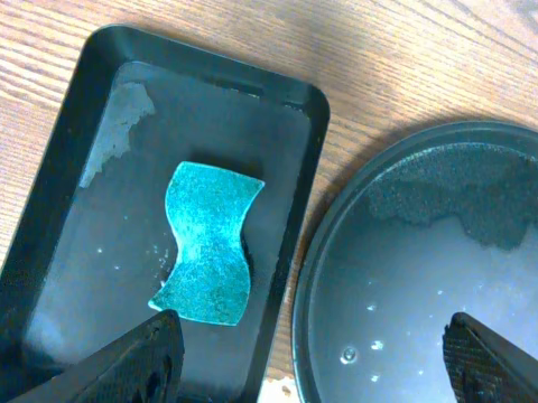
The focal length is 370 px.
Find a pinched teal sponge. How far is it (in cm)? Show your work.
Pixel: (211, 195)
Edges: (195, 321), (219, 168)
Apparent span = √((219 − 195)² + (321 − 168)²) = 155 px
Actual span ≈ 11.4 cm
Distance from the camera = focal length × actual span ÷ apparent span = 370 × 11.4 ÷ 155 = 27.2 cm
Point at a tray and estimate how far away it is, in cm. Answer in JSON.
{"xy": [168, 105], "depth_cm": 30.7}
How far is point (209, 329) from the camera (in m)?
0.29
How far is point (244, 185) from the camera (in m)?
0.28
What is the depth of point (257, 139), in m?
0.32
